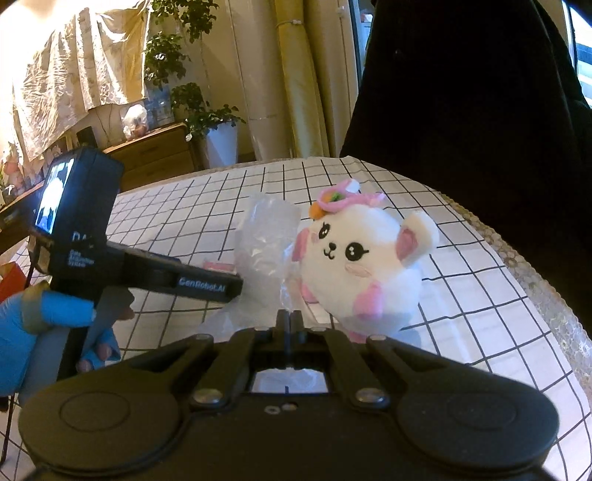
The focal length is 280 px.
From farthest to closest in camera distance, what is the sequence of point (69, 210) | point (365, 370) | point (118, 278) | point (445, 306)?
point (445, 306)
point (118, 278)
point (69, 210)
point (365, 370)

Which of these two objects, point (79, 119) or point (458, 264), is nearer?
point (458, 264)

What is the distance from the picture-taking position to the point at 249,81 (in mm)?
1430

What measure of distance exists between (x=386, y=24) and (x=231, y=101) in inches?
57.87

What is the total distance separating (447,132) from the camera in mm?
370

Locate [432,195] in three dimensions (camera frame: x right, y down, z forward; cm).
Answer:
(21.7, -8.7, 37.6)

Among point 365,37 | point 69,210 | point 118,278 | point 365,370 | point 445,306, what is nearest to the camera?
point 365,370

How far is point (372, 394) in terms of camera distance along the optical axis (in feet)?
0.181

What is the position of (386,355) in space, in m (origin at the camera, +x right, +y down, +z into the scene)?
(0.028, 0.031, 0.074)

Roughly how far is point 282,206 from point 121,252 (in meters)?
0.109

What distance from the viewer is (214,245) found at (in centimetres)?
33.8

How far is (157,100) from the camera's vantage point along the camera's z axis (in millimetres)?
1504

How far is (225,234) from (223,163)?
150.9cm

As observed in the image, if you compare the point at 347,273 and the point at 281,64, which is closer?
the point at 347,273

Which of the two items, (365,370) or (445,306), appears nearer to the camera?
(365,370)

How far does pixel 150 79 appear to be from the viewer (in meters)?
1.327

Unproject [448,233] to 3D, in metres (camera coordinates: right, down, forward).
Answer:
(0.190, -0.022, 0.293)

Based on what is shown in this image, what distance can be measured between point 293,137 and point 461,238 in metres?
1.397

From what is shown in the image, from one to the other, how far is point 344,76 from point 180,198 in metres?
1.256

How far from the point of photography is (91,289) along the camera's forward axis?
12.7cm

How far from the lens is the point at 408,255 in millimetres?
147

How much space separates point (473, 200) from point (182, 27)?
1871 millimetres

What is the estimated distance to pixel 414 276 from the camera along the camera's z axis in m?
0.162
